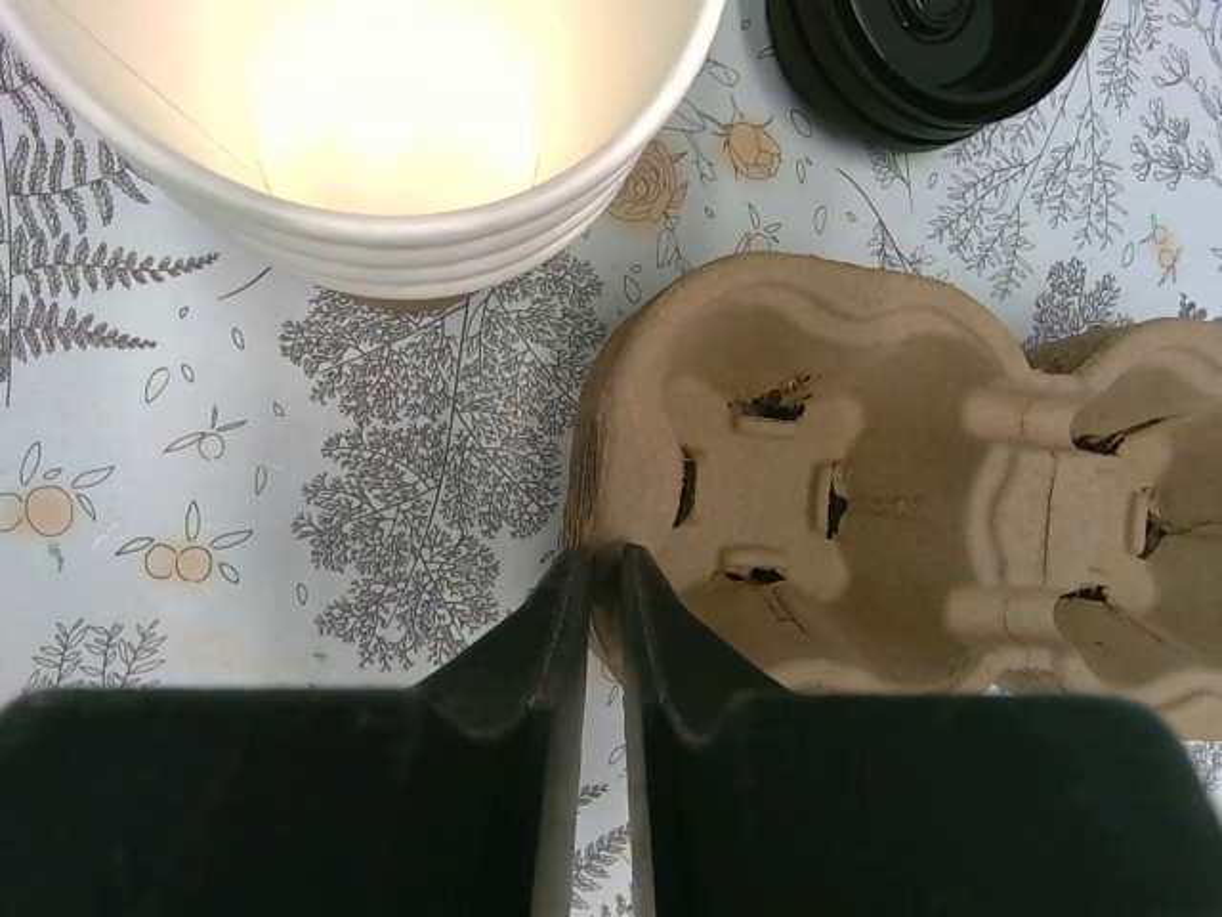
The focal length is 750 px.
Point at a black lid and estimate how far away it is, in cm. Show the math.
Pixel: (913, 75)
Edges: (785, 74), (1066, 74)
Span in pixels = 1066 - 785 = 281 px
Actual span ~ 7.9 cm
Depth = focal length * actual span / span in pixels = 750 * 7.9 / 281 = 21.1 cm
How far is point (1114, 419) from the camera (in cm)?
22.3
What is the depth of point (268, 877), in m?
0.03
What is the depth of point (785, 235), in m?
0.24
